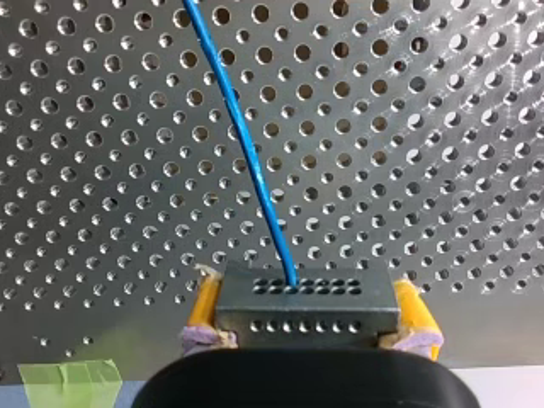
distance camera to pixel <14, 133>: 29.9 cm
pixel <114, 294> → pixel <4, 243> length: 7.3 cm
farthest of pixel <366, 158> and pixel <114, 294>: pixel <114, 294>
depth reading for pixel <461, 335>: 33.7 cm
